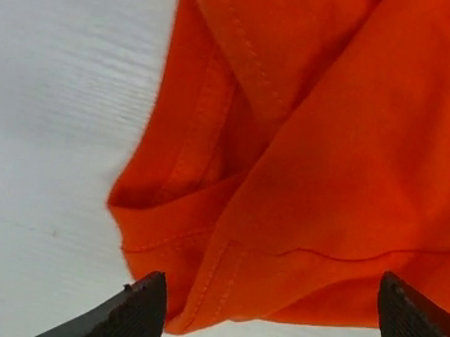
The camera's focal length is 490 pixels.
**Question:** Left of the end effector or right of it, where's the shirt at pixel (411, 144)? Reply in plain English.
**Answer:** Right, as far as I can tell.

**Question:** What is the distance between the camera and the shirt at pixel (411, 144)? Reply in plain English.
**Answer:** Estimated at 7.0 inches.

